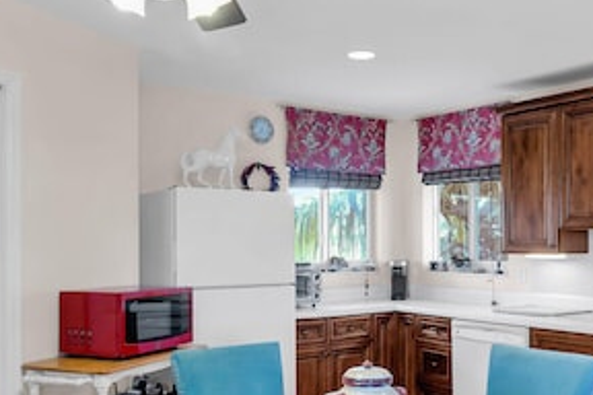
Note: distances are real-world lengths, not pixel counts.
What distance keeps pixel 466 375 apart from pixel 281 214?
61.4 inches

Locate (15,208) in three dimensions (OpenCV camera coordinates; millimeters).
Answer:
(-1166, 53, 3095)

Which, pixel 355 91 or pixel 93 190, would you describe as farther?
pixel 355 91

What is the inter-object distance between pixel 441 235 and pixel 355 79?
1740mm

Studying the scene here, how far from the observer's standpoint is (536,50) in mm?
3661

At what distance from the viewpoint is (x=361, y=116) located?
18.4ft

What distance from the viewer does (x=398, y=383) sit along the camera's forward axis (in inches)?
195

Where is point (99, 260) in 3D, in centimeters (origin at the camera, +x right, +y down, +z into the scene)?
(-94, 31, 351)

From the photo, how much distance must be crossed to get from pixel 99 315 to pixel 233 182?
1889 mm

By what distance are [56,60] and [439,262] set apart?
3.28m

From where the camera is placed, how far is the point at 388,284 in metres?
5.74

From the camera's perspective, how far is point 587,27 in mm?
3277

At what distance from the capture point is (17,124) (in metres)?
3.12

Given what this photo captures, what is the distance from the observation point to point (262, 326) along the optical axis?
401 cm

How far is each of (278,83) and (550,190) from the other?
5.94 ft

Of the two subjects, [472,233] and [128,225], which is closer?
[128,225]

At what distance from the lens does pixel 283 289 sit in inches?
163

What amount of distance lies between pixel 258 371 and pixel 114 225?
1.34m

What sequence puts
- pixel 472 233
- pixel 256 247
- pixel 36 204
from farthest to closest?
pixel 472 233 → pixel 256 247 → pixel 36 204

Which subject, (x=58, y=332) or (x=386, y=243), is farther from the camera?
(x=386, y=243)

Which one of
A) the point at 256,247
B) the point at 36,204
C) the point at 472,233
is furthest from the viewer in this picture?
the point at 472,233

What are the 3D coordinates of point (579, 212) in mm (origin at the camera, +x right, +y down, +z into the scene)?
(1661, 91, 4029)

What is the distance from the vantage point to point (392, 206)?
5763 millimetres
